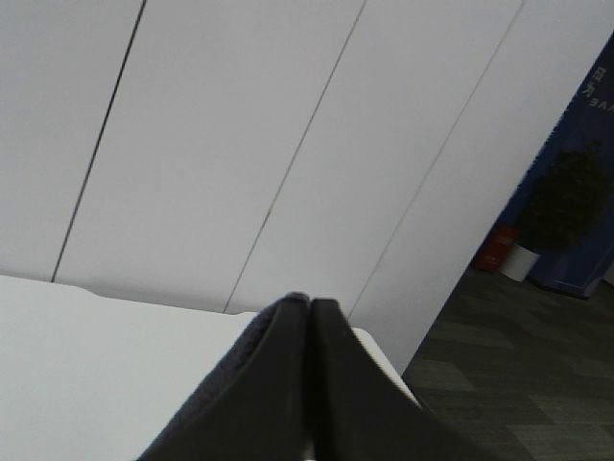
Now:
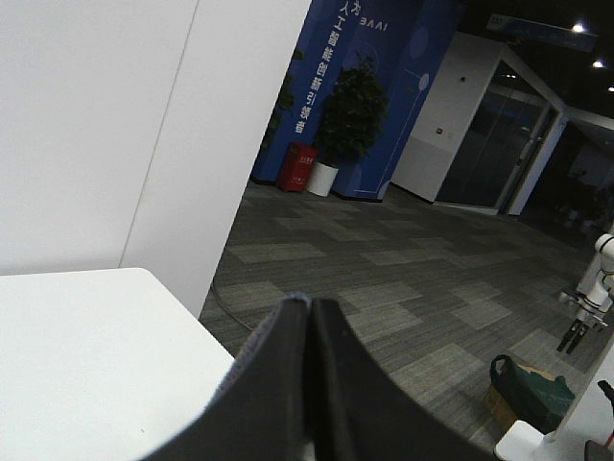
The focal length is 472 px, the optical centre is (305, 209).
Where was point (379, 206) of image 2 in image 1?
[584, 304]
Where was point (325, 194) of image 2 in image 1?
[521, 280]
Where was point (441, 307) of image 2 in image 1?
out of view
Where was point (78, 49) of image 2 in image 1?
[363, 144]
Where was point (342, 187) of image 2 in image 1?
[541, 276]
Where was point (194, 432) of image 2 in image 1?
on the gripper
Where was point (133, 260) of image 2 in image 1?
[357, 321]
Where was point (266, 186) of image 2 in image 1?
hidden
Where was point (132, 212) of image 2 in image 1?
[366, 278]
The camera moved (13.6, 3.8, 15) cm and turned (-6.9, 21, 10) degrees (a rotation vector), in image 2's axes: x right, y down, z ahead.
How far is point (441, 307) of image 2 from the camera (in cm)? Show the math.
In image 1: out of view, so can't triangulate
Estimated depth ≈ 370.5 cm
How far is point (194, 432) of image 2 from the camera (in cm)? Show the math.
In image 1: it moves with the camera, so can't triangulate
Estimated depth ≈ 6.5 cm
